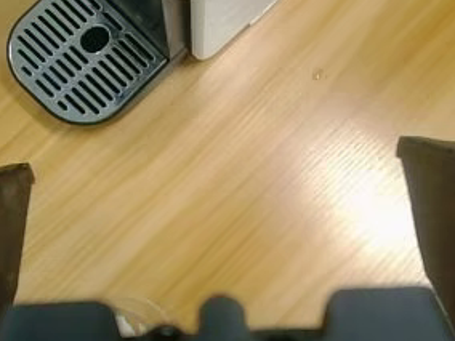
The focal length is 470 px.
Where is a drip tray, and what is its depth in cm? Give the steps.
Location: (85, 58)
Edge pixels: (30, 9), (129, 100)
Span in the image = √((129 − 30)² + (100 − 9)²) = 134 px
True span ≈ 8.3 cm
Depth = focal length × true span / span in the image = 470 × 8.3 / 134 = 29.1 cm
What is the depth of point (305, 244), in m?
0.31
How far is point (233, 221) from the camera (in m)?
0.31
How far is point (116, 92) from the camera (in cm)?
29.2
